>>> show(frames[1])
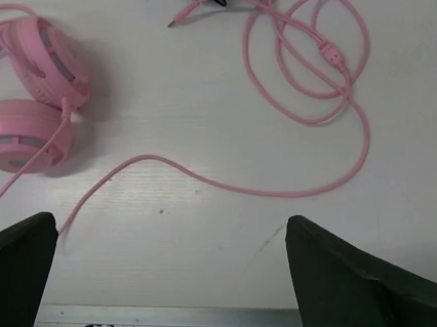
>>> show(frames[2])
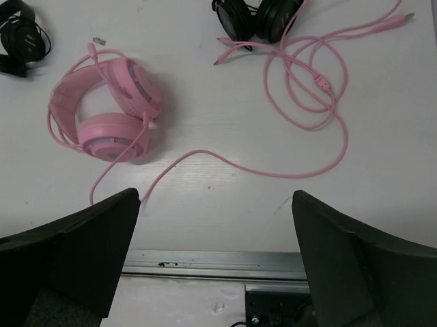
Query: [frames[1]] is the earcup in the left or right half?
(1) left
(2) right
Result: (1)
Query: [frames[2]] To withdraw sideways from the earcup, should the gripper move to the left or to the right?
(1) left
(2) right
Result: (2)
